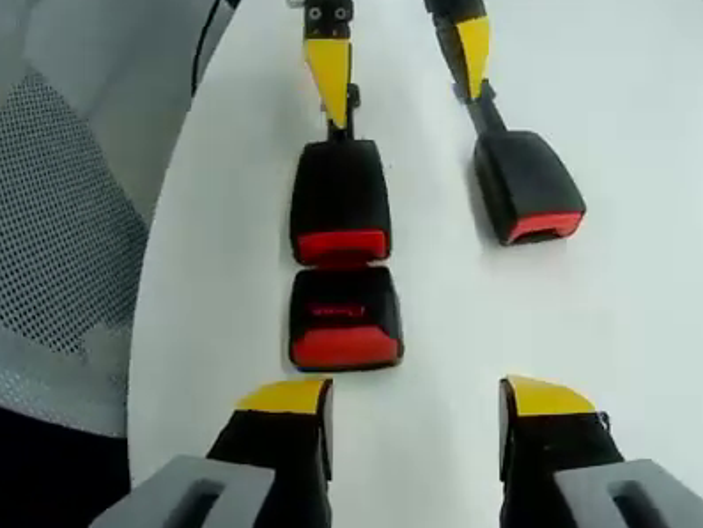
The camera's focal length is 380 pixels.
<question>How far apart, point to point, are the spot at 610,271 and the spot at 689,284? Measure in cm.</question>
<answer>7.6</answer>
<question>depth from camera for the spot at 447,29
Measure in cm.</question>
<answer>17.0</answer>
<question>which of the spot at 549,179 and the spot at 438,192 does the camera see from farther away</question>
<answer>spot at 438,192</answer>
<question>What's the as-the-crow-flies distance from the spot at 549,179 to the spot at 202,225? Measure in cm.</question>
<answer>20.6</answer>
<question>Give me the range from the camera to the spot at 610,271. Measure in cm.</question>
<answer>19.3</answer>
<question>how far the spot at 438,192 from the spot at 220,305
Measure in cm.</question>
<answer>14.4</answer>
